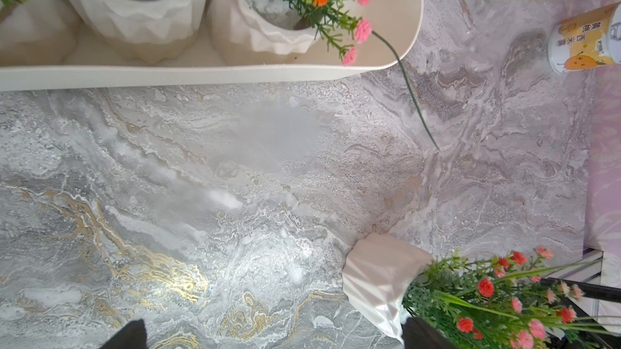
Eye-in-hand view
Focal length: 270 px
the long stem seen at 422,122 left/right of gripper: Right
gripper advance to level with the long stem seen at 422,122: 0.26 meters
